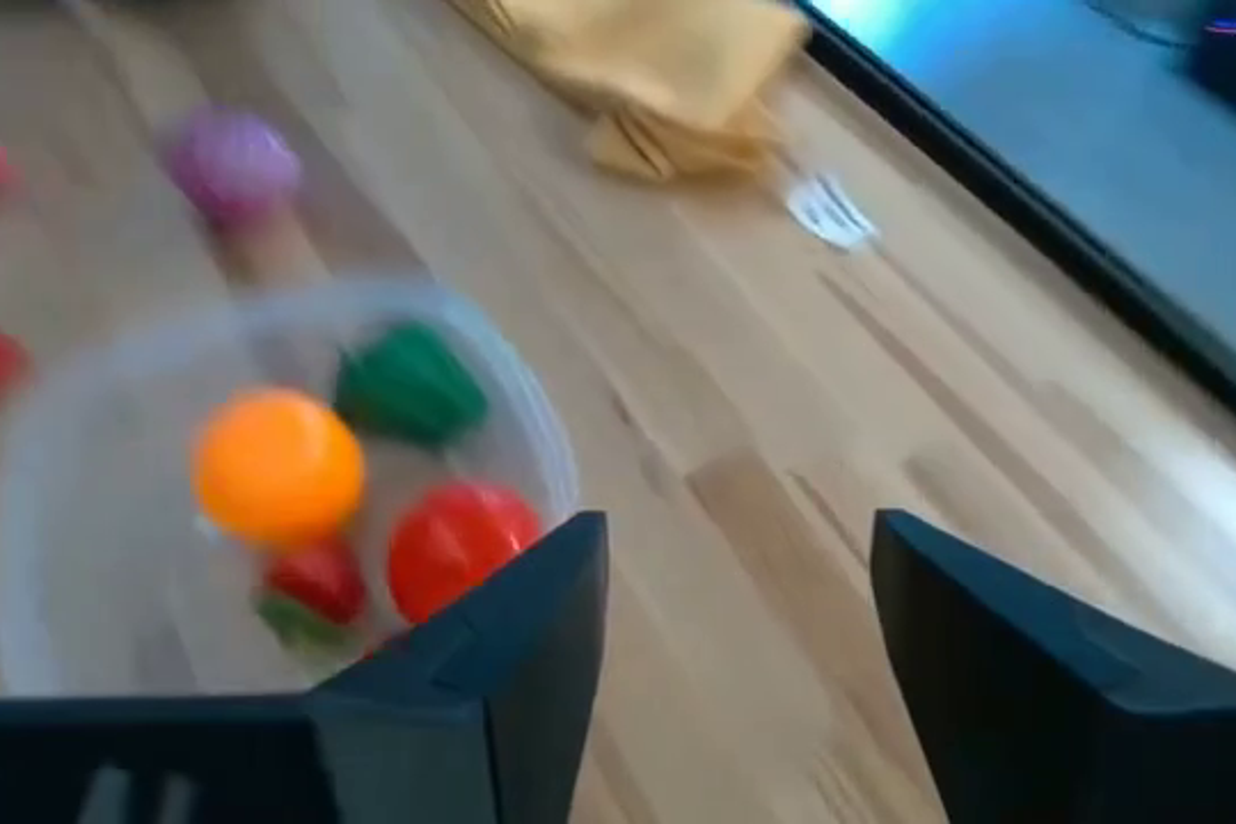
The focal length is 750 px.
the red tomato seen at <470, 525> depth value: 247 mm
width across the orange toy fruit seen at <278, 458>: 54 mm
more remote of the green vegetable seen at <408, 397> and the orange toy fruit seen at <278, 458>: the green vegetable
